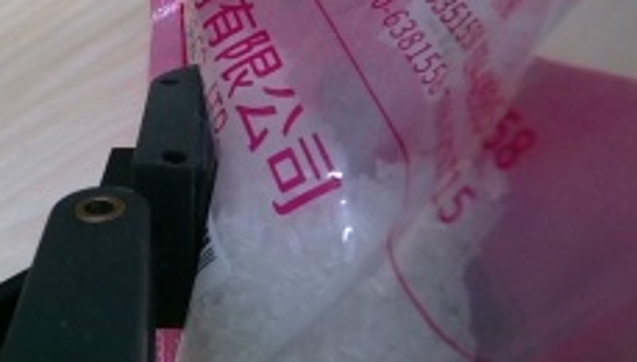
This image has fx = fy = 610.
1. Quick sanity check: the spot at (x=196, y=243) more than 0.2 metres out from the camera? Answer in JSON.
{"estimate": false}
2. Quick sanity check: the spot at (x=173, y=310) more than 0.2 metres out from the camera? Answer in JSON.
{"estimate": false}
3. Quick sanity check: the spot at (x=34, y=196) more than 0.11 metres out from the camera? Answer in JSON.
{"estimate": true}
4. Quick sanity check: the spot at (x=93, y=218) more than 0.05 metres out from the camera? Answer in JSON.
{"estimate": true}
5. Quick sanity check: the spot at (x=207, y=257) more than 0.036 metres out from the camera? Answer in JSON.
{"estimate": true}
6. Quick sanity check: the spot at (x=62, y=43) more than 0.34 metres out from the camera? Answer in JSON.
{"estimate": false}
